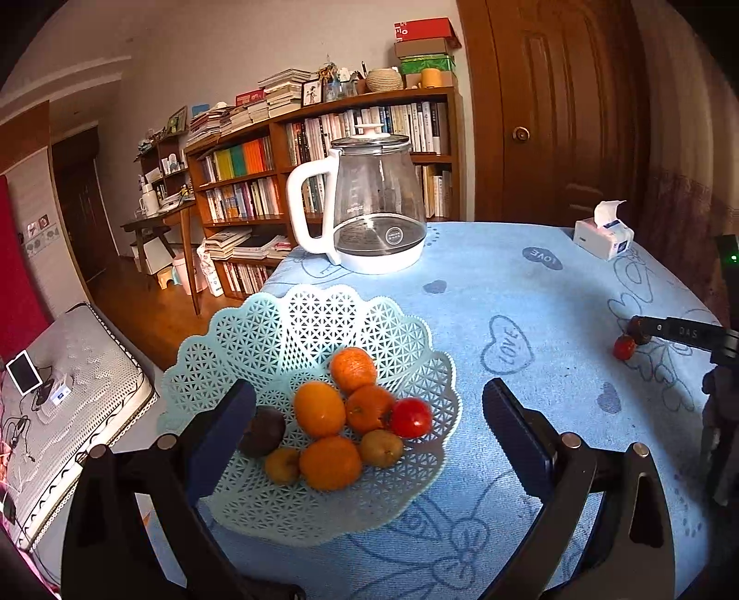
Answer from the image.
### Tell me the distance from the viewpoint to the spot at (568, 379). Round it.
8 in

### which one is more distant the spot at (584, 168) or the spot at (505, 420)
the spot at (584, 168)

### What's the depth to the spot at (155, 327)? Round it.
68 in

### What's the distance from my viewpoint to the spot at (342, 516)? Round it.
5 in

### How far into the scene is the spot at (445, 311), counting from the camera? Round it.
12 in

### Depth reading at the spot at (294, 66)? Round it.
43 in

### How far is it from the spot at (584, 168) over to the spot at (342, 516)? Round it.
53 in

